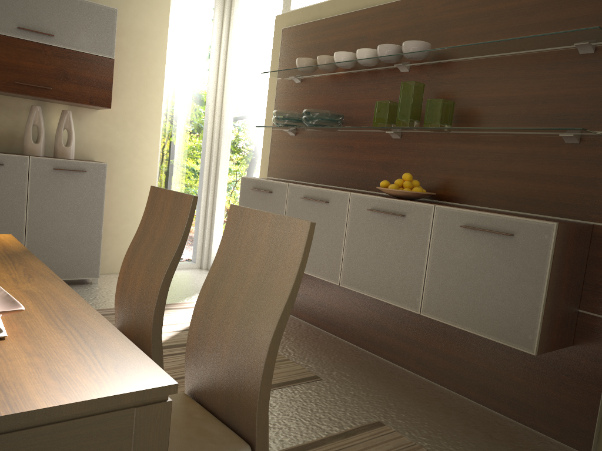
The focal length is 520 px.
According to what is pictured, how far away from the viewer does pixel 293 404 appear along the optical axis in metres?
2.54

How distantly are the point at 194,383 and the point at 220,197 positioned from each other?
3925mm

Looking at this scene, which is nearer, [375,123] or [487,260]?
[487,260]

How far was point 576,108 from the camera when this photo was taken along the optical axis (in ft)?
7.93

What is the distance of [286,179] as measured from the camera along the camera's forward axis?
13.7 ft

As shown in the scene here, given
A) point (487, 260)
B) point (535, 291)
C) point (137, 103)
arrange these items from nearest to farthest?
point (535, 291)
point (487, 260)
point (137, 103)

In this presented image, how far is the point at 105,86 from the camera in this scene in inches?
164

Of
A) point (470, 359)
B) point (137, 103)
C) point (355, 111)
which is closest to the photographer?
point (470, 359)

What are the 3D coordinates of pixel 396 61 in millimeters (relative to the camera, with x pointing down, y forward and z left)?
(-975, 3106, -569)

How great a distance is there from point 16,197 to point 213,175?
191cm

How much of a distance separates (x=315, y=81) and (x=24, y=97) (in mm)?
2227

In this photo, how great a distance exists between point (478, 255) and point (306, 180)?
5.88ft

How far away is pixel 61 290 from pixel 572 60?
2379mm

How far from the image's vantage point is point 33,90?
12.7 feet

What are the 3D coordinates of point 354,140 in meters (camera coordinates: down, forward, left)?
(-0.58, 3.56, -0.36)

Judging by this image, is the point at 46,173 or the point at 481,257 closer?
the point at 481,257

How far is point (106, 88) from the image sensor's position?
4.17 metres

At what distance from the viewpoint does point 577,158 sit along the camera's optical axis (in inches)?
94.8

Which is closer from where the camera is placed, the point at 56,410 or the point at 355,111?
the point at 56,410

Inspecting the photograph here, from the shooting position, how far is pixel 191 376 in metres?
1.47

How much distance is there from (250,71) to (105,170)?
1630mm

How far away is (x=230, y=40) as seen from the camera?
5.16 m

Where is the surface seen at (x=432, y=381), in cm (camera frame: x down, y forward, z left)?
(91, 302, -76)
